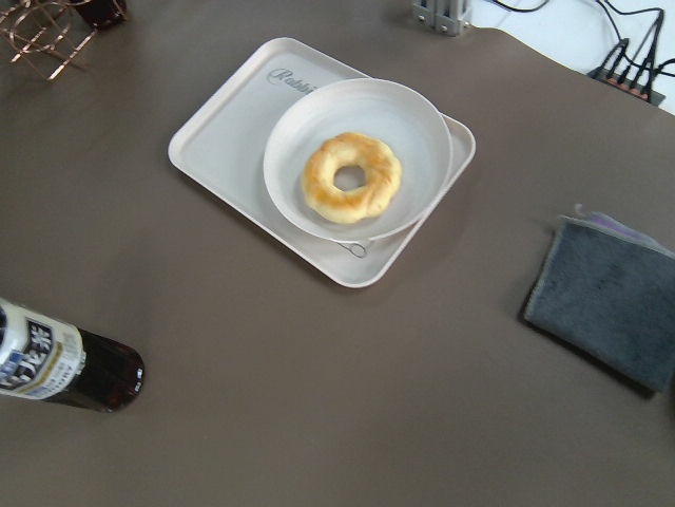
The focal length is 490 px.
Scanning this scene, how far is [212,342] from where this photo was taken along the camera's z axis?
48.4 centimetres

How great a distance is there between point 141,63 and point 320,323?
44.8 centimetres

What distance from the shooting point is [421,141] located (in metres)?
0.524

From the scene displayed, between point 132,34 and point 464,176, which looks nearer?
point 464,176

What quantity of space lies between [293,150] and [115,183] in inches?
8.71

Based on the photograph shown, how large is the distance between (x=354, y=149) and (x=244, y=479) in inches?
13.07

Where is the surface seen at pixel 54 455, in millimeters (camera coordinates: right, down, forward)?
(-272, 195, 465)

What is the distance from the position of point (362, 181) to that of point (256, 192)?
120 mm

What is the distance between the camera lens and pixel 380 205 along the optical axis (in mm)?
482

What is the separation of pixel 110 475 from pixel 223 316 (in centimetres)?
17.5

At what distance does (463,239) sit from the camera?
0.483 metres

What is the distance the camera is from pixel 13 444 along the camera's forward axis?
0.476 m

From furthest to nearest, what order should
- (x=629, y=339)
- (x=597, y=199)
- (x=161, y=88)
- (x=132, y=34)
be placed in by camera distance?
(x=132, y=34), (x=161, y=88), (x=597, y=199), (x=629, y=339)

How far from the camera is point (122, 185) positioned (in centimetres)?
58.1

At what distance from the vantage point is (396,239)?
0.491 meters

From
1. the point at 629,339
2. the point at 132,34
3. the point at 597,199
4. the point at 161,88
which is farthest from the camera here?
the point at 132,34

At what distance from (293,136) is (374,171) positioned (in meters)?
0.118

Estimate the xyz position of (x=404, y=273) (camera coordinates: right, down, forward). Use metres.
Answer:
(0.065, 0.021, 0.479)

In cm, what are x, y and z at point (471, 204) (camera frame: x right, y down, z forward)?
(13.6, -4.8, 49.6)

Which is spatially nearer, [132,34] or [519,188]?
[519,188]

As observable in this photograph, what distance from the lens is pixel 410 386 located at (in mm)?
436

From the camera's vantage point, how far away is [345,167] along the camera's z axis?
20.69 inches

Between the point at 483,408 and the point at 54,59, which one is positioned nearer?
the point at 483,408
